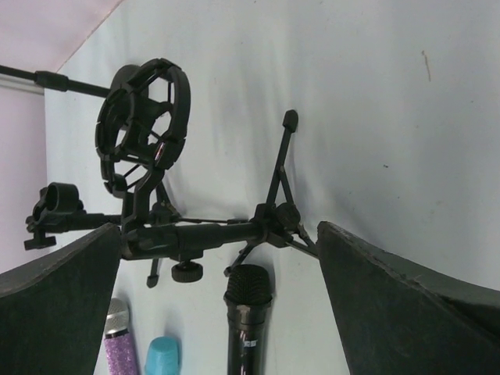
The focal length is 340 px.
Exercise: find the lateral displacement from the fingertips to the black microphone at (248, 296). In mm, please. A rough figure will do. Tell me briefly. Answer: 28 mm to the right to line up with the black microphone at (248, 296).
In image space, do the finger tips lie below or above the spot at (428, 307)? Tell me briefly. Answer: The finger tips appear above the spot at (428, 307) in the shot.
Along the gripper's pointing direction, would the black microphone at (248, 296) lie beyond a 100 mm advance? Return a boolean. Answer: False
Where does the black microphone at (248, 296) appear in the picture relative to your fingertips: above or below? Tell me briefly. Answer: The black microphone at (248, 296) appears below the fingertips in the picture.
